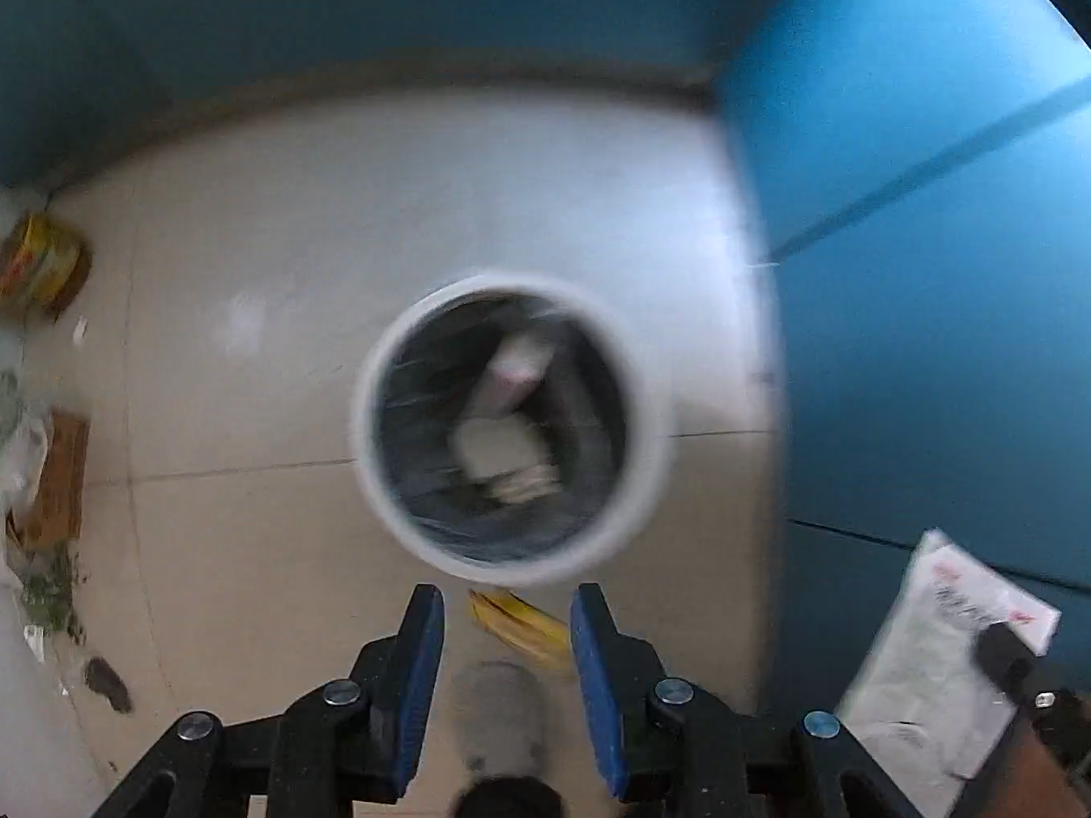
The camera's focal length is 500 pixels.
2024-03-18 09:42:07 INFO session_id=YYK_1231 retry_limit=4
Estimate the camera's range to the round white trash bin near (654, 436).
About 39.1 centimeters.

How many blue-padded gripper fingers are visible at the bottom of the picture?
Two blue-padded gripper fingers are visible.

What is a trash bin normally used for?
A trash bin is normally used for holding waste until it is disposed of.

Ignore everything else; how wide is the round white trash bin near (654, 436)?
About 24.4 centimeters.

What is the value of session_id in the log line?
The value of session_id is YYK_1231.

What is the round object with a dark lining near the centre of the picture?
It is a white trash bin lined with a dark bag.

